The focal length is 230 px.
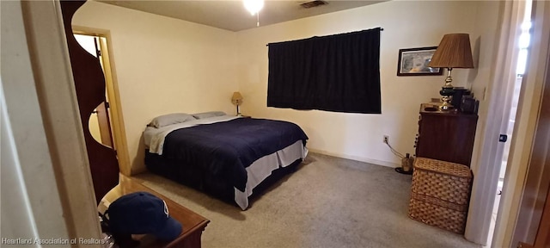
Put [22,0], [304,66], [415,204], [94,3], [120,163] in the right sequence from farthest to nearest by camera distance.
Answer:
[304,66] > [120,163] > [94,3] > [415,204] > [22,0]

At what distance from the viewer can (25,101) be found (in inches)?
13.2

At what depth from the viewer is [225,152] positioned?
2.33 meters

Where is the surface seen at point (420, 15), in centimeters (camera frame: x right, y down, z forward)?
(183, -137, 292)

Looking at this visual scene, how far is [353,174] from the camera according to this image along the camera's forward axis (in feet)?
10.4

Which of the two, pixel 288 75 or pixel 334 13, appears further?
pixel 288 75

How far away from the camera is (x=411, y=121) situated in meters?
3.16

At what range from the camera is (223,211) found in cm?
236

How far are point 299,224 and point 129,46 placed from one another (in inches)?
123

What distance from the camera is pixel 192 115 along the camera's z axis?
3.87 metres

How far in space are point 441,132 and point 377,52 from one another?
5.23 feet

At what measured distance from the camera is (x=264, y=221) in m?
2.17

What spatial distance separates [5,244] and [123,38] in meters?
3.46

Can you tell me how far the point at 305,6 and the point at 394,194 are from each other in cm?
268

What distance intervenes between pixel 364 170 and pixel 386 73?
4.59 feet

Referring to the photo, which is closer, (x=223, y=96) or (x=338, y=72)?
(x=338, y=72)

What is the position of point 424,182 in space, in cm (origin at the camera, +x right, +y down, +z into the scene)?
(129, 50, 199)

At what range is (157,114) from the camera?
3543 mm

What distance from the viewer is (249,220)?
220 cm

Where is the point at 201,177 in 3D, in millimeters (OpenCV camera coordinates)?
(-839, 614, 2650)

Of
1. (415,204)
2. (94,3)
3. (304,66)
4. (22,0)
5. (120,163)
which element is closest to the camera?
(22,0)

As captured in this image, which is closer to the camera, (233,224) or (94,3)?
(233,224)

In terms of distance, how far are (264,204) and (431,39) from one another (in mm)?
2841
